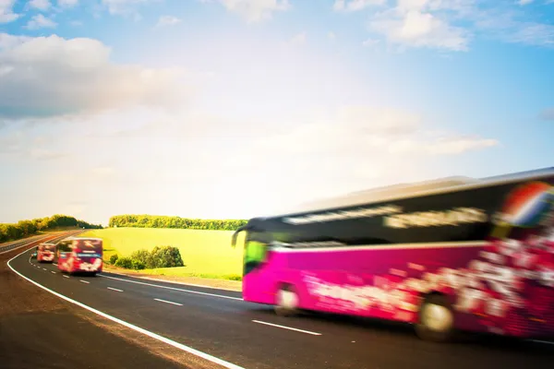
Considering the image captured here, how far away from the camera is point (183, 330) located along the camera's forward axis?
12.3 metres

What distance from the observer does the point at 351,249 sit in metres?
13.6

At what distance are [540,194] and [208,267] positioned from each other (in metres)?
50.8

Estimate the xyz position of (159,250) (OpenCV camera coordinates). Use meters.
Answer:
(-14.42, 8.09, 65.50)

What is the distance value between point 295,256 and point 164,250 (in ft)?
170

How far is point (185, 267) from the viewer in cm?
6041

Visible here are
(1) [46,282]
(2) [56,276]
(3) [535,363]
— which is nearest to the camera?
(3) [535,363]

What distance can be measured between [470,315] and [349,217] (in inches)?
169

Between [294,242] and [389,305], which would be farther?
[294,242]

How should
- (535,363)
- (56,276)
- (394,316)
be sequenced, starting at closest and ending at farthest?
(535,363), (394,316), (56,276)

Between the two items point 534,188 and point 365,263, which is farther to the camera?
point 365,263

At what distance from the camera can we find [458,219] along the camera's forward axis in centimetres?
1070

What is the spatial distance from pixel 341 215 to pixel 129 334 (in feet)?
19.8

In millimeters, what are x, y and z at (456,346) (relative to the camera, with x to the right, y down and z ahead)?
(3526, 3181, 10500)

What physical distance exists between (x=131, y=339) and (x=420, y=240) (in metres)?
6.38

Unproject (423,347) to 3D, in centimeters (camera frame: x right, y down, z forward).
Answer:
(282, 314, 1030)

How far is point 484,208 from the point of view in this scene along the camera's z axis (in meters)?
10.2

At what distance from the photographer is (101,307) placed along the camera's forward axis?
17312 mm

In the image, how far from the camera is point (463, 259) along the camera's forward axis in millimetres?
10539

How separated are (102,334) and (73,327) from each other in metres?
1.61

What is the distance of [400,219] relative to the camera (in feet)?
39.5

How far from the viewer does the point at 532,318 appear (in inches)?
366

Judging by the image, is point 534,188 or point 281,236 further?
point 281,236
